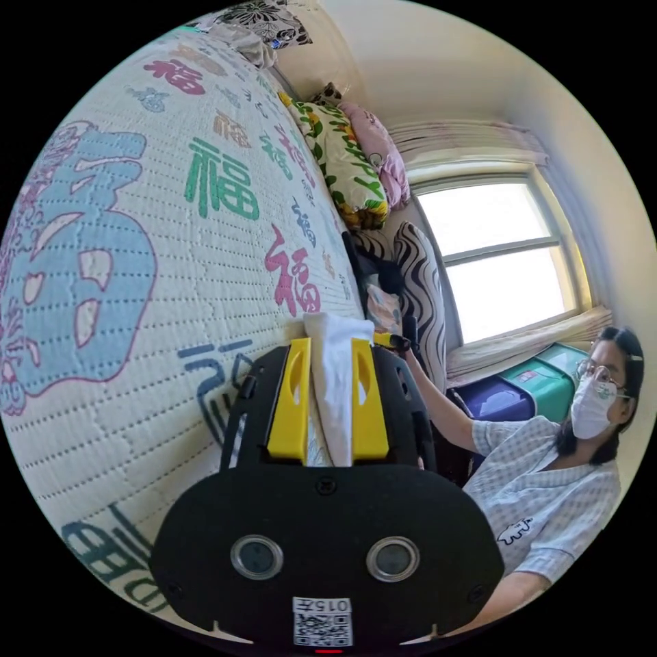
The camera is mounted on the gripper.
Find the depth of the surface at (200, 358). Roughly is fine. around 9cm
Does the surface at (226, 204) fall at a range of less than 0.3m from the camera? yes
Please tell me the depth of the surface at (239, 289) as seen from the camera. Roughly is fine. around 13cm
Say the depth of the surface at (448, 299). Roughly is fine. around 117cm
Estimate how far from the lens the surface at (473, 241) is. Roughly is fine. around 118cm
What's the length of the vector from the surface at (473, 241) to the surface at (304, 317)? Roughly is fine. around 170cm
